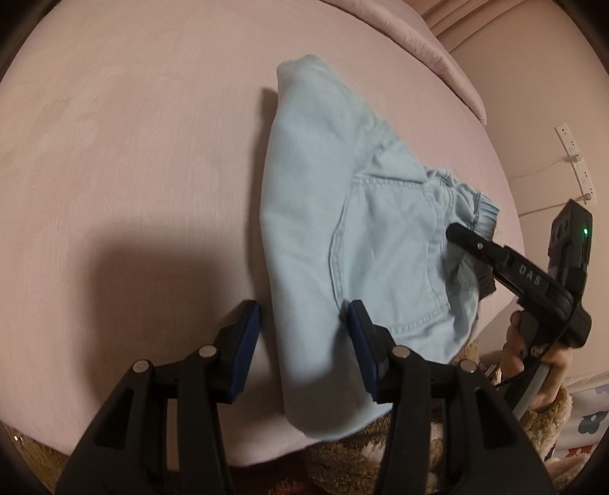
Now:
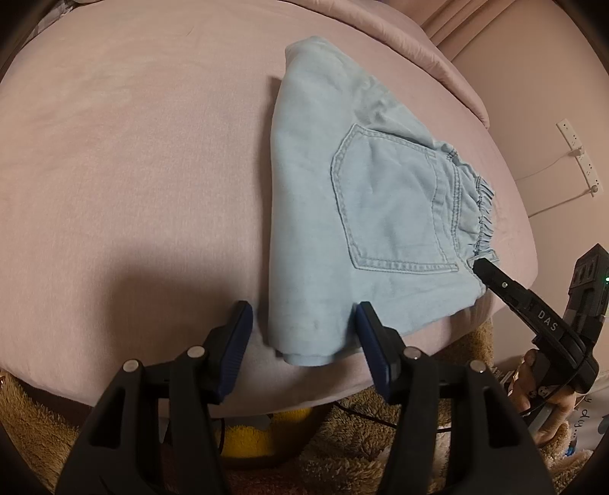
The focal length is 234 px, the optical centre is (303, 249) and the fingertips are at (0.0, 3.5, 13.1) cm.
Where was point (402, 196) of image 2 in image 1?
[404, 252]
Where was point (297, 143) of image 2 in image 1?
[292, 225]
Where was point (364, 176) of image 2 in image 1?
[364, 238]
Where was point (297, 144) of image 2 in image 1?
[292, 227]
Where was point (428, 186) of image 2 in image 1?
[428, 228]
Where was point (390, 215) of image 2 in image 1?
[392, 277]
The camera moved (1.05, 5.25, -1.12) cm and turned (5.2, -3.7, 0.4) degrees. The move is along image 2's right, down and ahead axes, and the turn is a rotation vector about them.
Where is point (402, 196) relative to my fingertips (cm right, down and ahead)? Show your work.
In image 1: (404, 252)
Lens distortion: small
With the camera's turn undone = (404, 252) rotated by (-5.2, 3.7, -0.4) degrees = (423, 273)
Disparity in y = 273 − 196 = 77 px
Pixels from centre = 273 − 249 = 24 px
Depth = (focal length × move down − pixels from centre × move ahead) ÷ disparity = (234 × 5.25 − 24 × (-1.12)) ÷ 77 = (1228.5 − (-26.88)) ÷ 77 = 1255.38 ÷ 77 = 16.3 cm
Right of the camera ≈ 7.6 cm
Down from the camera ≈ -4.0 cm
Offset = (right, down, depth) − fingertips = (7.6, -4.0, 16.3) − (0.0, 3.5, 13.1) = (7.6, -7.5, 3.2) cm
Between the fingers? no
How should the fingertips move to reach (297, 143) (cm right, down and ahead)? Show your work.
In image 1: (292, 225)
Lens distortion: too large to triangulate
Estimated depth ≈ 12.0 cm
Right of the camera ≈ -0.3 cm
Down from the camera ≈ -5.9 cm
Offset = (right, down, depth) − fingertips = (-0.3, -5.9, 12.0) − (0.0, 3.5, 13.1) = (-0.3, -9.4, -1.1) cm
Between the fingers? no
